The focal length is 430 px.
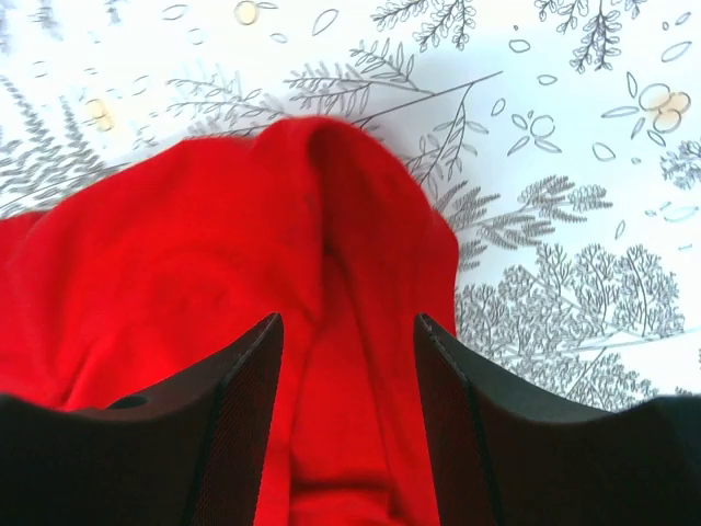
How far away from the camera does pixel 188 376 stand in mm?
90

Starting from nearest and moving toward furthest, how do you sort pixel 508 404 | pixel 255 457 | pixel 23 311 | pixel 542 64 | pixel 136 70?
pixel 508 404 < pixel 255 457 < pixel 542 64 < pixel 136 70 < pixel 23 311

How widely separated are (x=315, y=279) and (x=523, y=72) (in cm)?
11.0

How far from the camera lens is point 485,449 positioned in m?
0.067

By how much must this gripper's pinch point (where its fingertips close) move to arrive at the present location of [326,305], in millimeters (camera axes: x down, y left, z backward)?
(-2, 9, -44)

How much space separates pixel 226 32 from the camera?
161 millimetres

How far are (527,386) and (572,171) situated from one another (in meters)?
0.108

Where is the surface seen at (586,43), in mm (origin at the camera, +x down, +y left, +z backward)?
(-76, -80, -144)

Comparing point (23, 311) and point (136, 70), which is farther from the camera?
point (23, 311)

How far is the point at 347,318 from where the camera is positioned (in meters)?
0.195

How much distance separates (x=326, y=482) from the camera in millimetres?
224

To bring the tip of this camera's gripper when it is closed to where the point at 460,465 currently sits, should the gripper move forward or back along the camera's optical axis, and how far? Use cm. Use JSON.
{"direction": "back", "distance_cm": 6.6}

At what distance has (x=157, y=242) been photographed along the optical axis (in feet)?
0.606

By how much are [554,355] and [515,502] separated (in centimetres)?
14.7

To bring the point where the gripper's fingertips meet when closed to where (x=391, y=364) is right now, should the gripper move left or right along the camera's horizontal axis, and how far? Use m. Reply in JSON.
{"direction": "right", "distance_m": 0.020}

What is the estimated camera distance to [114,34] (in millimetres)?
167

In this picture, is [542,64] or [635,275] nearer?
[542,64]

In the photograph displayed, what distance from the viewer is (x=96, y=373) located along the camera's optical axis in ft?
0.669

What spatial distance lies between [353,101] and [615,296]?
132 mm

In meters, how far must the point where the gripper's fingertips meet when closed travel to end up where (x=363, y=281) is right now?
0.037

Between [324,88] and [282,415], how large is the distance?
0.507 feet

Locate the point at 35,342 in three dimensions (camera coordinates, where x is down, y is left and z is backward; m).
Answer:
(0.037, 0.154, -0.208)

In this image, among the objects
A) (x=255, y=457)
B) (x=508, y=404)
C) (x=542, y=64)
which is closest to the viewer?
(x=508, y=404)

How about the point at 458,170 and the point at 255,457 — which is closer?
the point at 255,457

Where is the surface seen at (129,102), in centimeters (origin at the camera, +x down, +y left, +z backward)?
(-6.9, 9.2, -17.7)

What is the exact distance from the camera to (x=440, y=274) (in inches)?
7.02

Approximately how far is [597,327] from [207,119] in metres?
0.185
